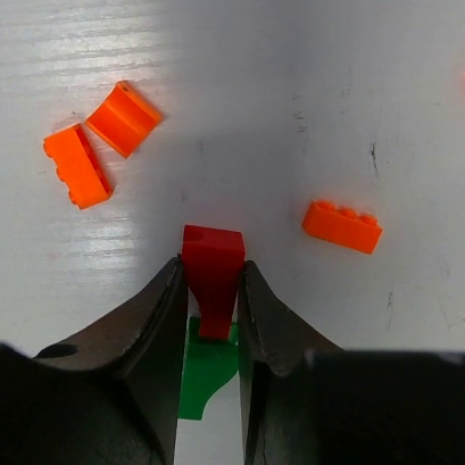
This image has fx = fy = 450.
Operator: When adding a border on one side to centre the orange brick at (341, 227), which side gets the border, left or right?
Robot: Right.
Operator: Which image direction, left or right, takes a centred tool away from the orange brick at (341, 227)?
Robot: Left.
